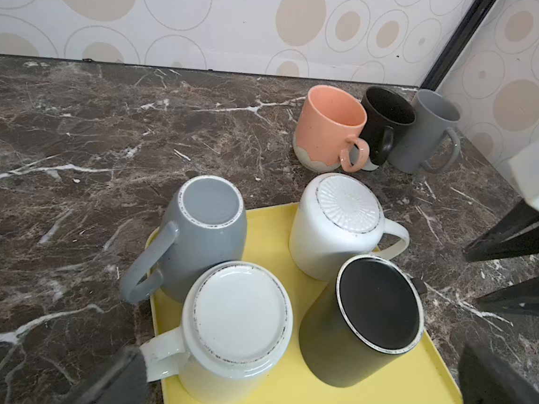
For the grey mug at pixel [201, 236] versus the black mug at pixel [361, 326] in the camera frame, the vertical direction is up.
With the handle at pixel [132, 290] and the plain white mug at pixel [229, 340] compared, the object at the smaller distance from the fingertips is the plain white mug.
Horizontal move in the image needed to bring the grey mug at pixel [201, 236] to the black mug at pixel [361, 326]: right.
